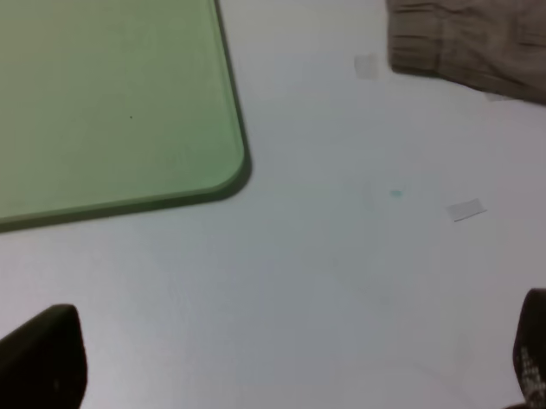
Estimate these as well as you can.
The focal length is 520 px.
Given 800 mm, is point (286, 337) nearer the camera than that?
yep
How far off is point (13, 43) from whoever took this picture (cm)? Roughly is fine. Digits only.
45
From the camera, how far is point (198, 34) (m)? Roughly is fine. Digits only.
0.47
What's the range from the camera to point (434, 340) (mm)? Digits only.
344
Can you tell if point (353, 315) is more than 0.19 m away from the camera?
yep
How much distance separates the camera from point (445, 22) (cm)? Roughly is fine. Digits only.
45
